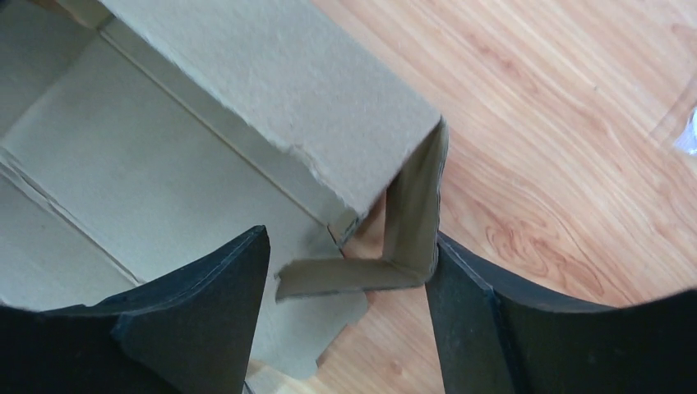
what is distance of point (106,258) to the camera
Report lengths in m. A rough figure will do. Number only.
0.20
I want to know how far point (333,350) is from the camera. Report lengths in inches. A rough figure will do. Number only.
8
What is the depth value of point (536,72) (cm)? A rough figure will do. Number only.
21
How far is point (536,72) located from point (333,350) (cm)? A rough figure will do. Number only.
21
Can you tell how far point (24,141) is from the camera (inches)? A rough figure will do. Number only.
8
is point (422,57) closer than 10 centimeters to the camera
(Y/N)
N
